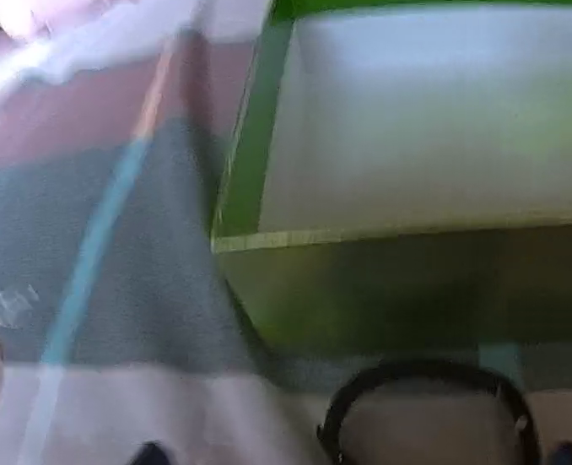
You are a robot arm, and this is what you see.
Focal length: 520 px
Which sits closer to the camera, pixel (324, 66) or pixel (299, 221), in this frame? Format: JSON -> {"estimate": "pixel (299, 221)"}
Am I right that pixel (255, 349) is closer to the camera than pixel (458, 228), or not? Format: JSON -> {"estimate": false}
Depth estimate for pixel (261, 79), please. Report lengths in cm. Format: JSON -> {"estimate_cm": 21.3}
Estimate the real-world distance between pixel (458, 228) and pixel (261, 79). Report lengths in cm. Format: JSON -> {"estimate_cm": 11.8}
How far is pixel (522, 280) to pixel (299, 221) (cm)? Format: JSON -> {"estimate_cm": 11.5}
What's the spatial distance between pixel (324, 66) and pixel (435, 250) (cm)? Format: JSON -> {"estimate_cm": 20.5}
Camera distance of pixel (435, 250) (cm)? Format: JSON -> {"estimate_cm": 13.8}
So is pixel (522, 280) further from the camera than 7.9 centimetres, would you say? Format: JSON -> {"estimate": true}
